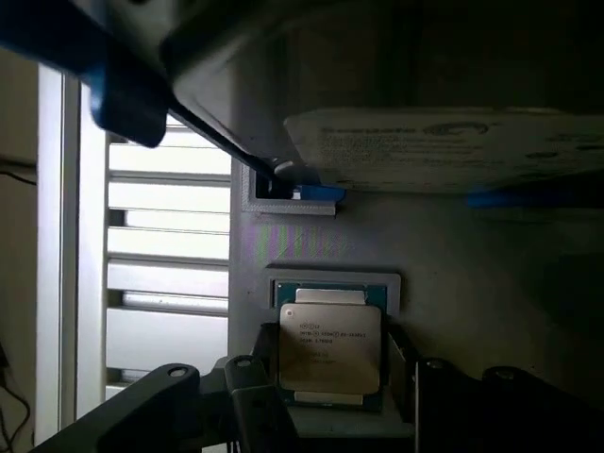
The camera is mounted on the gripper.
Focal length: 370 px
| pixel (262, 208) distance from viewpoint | 13 centimetres |
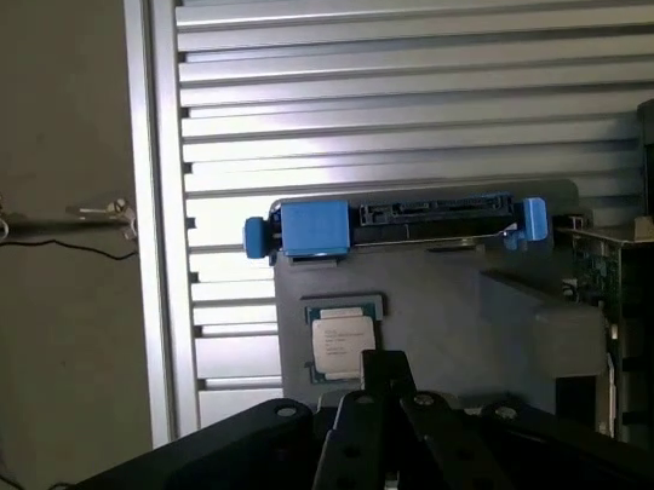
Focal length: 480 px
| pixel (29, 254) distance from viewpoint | 123 centimetres |
